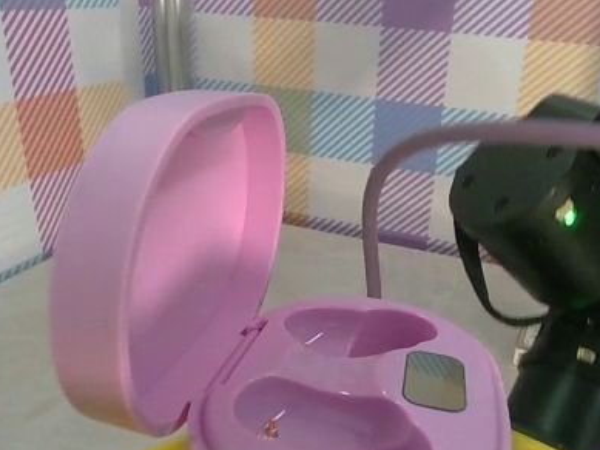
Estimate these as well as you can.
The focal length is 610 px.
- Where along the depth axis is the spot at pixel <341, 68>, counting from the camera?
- ~78.9 cm
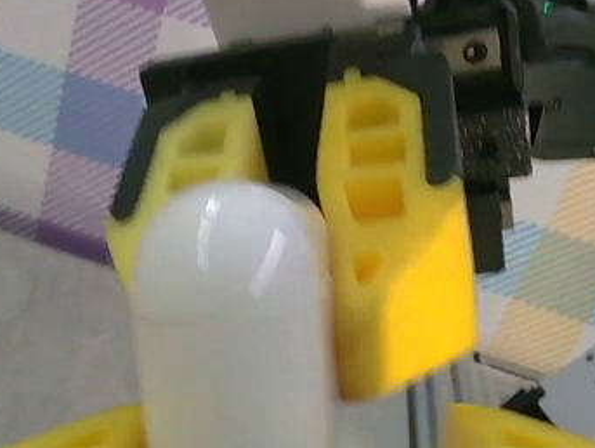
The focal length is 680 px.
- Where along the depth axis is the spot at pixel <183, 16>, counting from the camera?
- ~67.1 cm
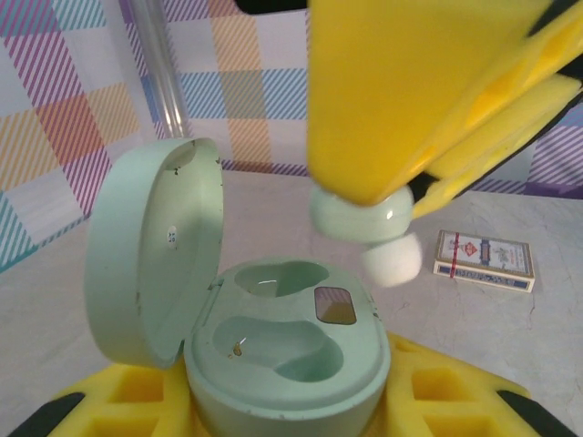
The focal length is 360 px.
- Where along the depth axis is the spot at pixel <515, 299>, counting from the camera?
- ~33.3 cm
